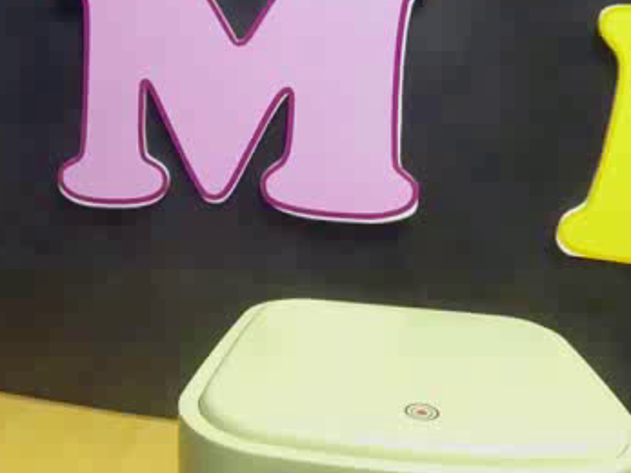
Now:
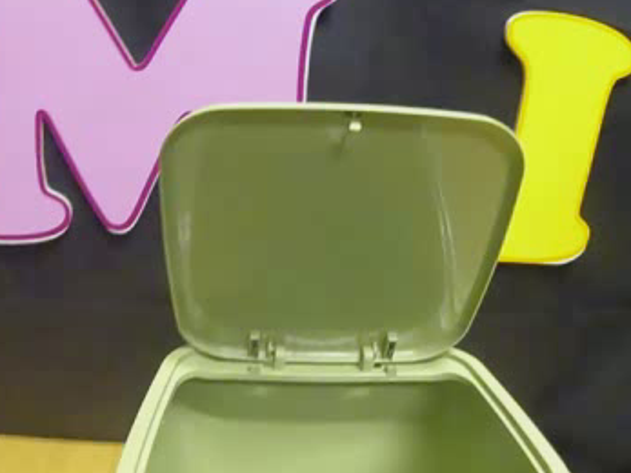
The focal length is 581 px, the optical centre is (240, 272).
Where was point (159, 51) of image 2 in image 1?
[260, 29]
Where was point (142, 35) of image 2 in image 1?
[245, 13]
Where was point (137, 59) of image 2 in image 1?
[239, 35]
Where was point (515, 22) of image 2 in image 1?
[608, 15]
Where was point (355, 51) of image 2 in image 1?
[451, 37]
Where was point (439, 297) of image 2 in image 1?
moved
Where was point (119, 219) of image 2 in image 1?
[214, 188]
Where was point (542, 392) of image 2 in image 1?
[627, 402]
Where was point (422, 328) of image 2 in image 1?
moved
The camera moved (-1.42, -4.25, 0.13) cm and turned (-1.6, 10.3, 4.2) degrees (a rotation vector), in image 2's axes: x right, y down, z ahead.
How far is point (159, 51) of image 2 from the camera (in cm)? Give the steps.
In image 1: (260, 29)
Lens distortion: too large to triangulate
Depth by eye ~ 46.6 cm
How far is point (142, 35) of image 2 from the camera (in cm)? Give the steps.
In image 1: (245, 13)
Lens distortion: too large to triangulate
Depth by eye ~ 46.1 cm
